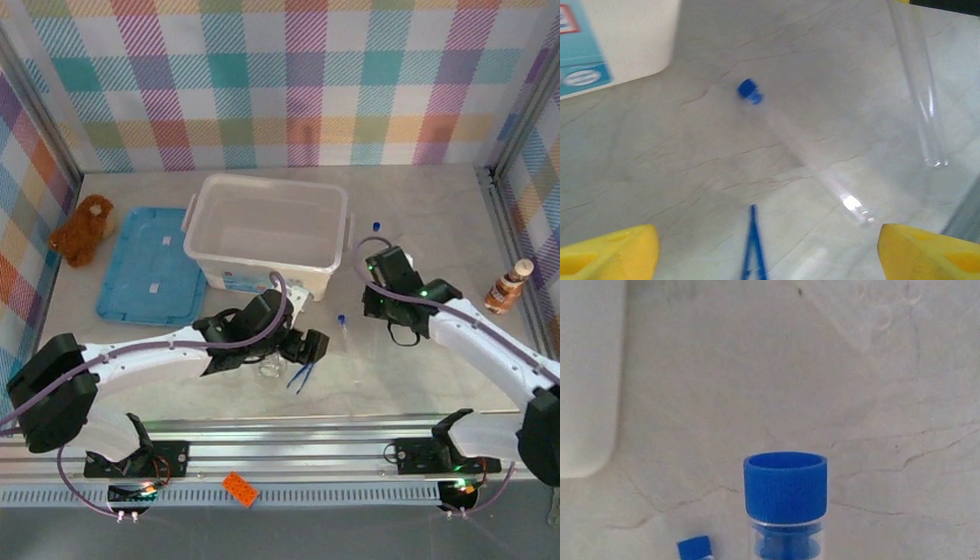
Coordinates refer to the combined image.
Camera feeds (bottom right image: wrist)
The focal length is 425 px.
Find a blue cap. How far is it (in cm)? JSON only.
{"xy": [785, 483], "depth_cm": 7.5}
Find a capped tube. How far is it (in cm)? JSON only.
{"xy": [786, 525], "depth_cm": 7.6}
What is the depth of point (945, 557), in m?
0.193
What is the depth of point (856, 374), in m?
0.208
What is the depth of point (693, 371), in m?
0.223
